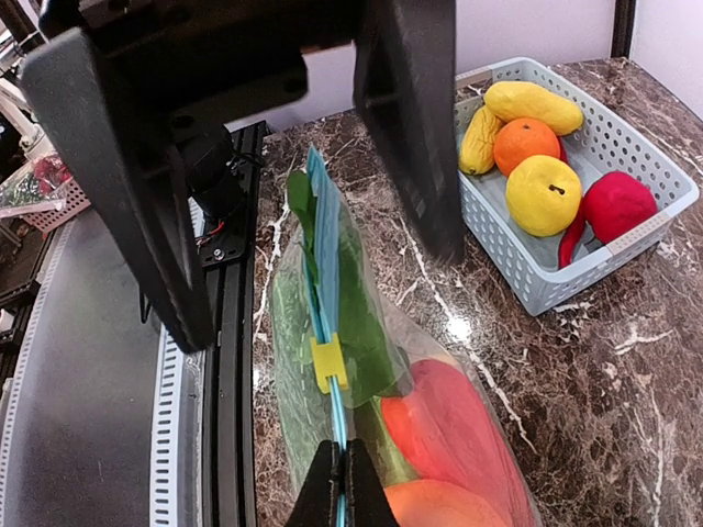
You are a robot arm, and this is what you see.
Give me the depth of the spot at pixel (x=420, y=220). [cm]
9.6cm
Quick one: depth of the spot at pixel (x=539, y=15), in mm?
491mm
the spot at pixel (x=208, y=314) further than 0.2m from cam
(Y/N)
N
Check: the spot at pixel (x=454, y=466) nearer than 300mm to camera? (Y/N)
Y
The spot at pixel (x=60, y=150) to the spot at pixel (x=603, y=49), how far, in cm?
84.5cm
